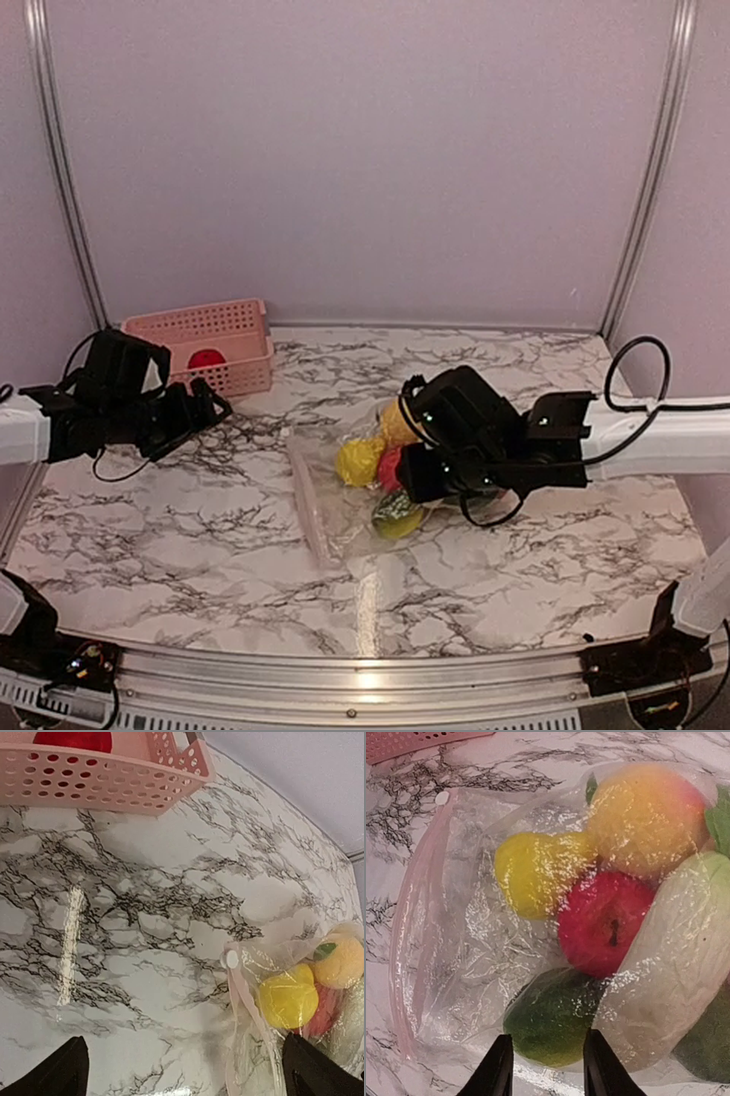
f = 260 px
> Depth difference? the point at [274, 822] vs. the point at [82, 1021].
254 millimeters
> Give me the depth of the point at [192, 788].
224 millimeters
> Depth reading at the pink basket at pixel [87, 785]?
187 millimeters
> Quick one: depth of the point at [228, 1034]?
267 millimeters
> What's the front-to-back distance from the point at [83, 1049] to the point at [4, 920], relative to the camera?
77 millimeters
> Please report the distance between the lens and the point at [20, 977].
166 millimeters
> Please compute the straight-line distance between the pink basket at pixel [87, 785] and the point at [20, 977].
163 millimeters
> Could you work out the distance between the point at [82, 1021] and the point at [274, 822]?
442 millimeters
